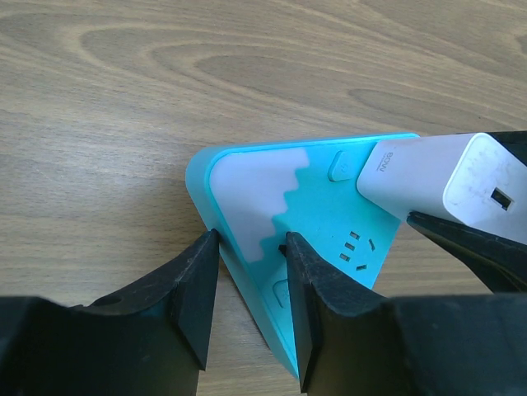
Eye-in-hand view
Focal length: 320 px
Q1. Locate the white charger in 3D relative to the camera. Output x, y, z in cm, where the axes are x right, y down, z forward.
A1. (6.9, -0.8, 11.1)

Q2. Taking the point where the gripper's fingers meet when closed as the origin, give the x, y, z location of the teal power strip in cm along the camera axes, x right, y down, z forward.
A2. (0.1, -2.0, -1.2)

